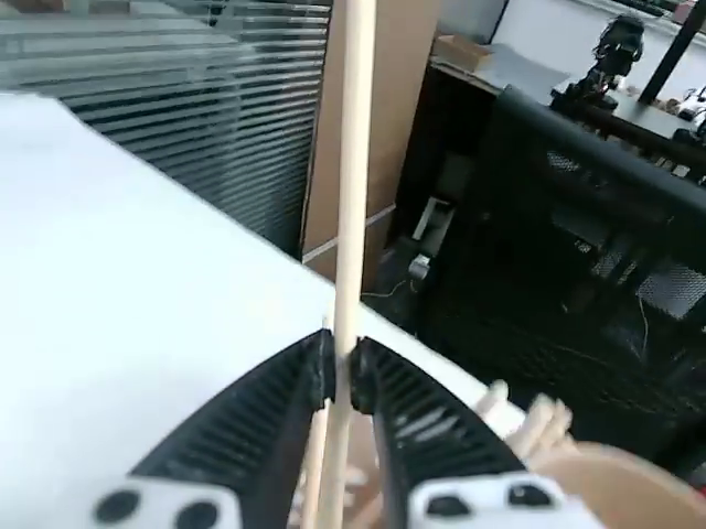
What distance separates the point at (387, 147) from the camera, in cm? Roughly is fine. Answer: Approximately 137 cm.
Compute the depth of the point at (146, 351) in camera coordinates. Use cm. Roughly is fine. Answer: Around 35 cm.
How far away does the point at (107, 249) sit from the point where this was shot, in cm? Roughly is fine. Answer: Close to 42 cm.
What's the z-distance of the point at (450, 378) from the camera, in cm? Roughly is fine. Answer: That's 40 cm.
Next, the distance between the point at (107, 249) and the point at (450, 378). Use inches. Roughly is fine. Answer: They're about 12 in apart.
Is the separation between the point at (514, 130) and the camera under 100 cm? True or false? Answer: true
